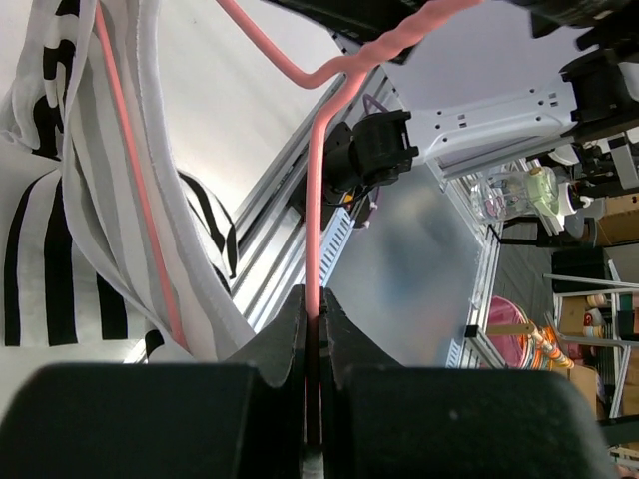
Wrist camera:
1. How much distance separates the camera from the point at x=495, y=270? Use millimetres. Leave out the unit.
988
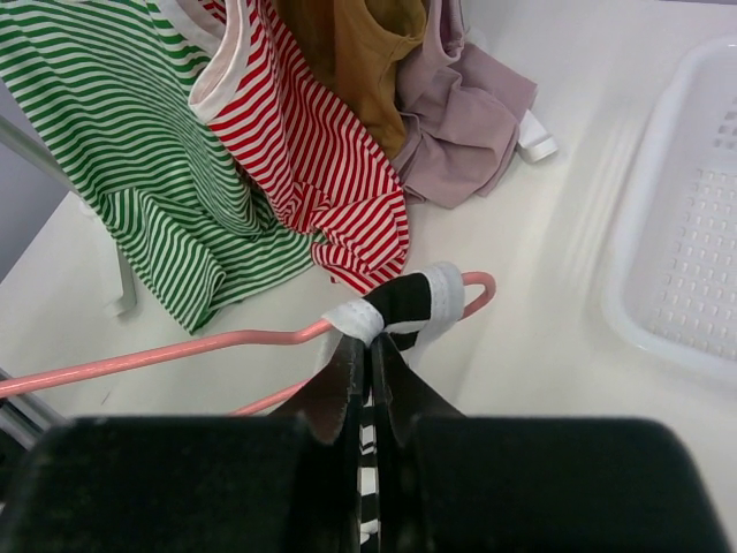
2. How much distance separates the camera from the point at x=226, y=181? Use millimetres. Leave out the unit.
402
